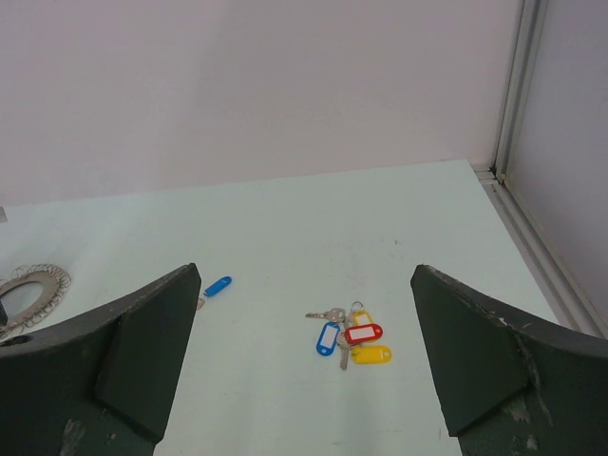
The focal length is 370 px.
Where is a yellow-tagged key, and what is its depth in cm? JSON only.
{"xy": [372, 353], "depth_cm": 44.2}
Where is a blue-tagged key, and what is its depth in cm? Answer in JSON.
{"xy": [326, 344], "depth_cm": 46.2}
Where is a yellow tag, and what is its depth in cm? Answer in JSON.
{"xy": [362, 318], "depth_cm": 48.3}
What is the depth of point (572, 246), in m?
0.53
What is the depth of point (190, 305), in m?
0.14
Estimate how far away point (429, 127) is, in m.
0.70
